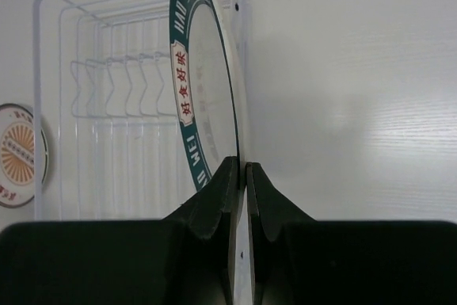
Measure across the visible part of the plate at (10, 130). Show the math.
Real size ≈ 20.1 cm
Opposite edges: (10, 104), (10, 207)
Size in pixels = 207 - 104 = 103 px
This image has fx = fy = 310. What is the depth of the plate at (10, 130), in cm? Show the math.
Depth = focal length · real size / size in pixels = 310 · 20.1 / 103 = 60.5 cm
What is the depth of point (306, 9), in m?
0.424
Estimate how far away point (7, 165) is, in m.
0.613
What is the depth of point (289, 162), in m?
0.431
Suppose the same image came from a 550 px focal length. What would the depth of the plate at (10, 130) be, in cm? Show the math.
Depth = focal length · real size / size in pixels = 550 · 20.1 / 103 = 107.3 cm
